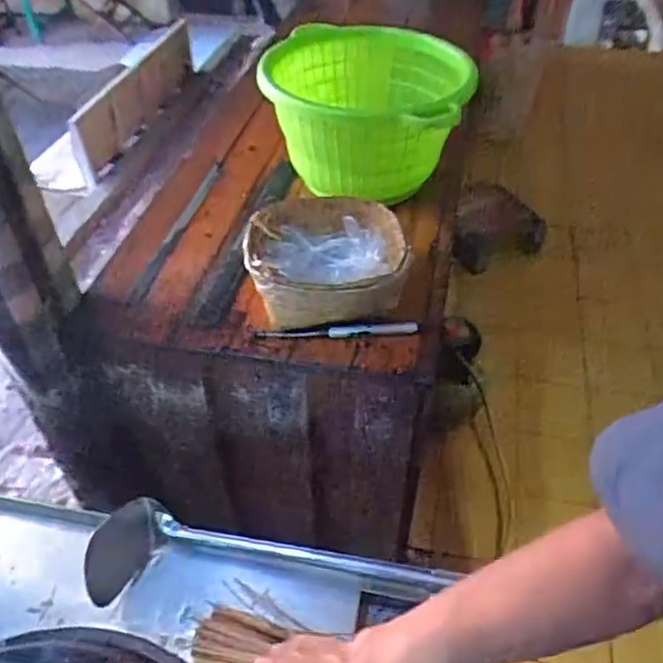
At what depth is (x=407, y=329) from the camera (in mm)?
908

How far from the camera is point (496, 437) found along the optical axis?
1.73 m

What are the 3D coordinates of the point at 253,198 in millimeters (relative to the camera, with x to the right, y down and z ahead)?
(-140, -240, 1134)

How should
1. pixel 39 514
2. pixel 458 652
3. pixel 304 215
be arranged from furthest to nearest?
1. pixel 304 215
2. pixel 39 514
3. pixel 458 652

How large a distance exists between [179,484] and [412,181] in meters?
0.68

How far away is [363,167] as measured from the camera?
3.447ft

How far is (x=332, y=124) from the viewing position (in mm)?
973

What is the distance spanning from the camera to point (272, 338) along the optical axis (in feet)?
2.92

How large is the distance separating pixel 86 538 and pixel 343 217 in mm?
573

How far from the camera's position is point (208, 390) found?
95.9 centimetres

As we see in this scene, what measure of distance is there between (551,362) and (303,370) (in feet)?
3.92

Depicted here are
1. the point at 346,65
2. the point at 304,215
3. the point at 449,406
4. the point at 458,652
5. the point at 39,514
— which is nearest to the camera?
the point at 458,652

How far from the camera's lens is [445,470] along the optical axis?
170.3 cm

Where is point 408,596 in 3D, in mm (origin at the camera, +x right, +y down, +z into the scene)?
(92, 319, 757)

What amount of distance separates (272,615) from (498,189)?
6.055ft

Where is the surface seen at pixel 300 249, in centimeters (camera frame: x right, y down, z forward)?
(-4.9, -12.9, 98.7)

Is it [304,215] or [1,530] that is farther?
[304,215]

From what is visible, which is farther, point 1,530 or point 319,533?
point 319,533

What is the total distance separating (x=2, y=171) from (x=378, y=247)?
51.6 centimetres

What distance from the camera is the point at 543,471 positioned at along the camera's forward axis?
1.74 m

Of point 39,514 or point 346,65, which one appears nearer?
point 39,514

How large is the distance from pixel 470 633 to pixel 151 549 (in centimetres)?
47.5

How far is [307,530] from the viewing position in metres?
1.22
